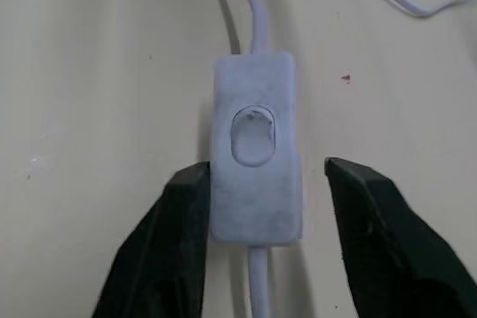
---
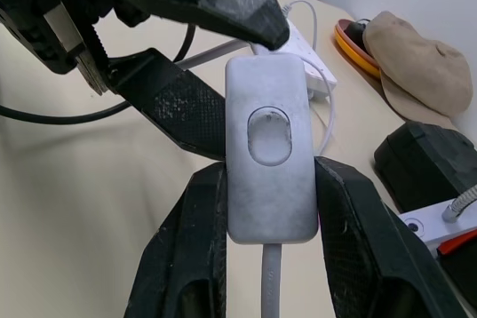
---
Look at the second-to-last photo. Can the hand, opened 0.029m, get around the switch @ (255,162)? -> yep
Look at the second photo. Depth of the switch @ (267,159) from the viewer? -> Somewhere near 0.094m.
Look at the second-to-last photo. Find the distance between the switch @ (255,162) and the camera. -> Looks like 0.094m.
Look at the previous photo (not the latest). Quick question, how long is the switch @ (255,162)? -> Looks like 0.017m.
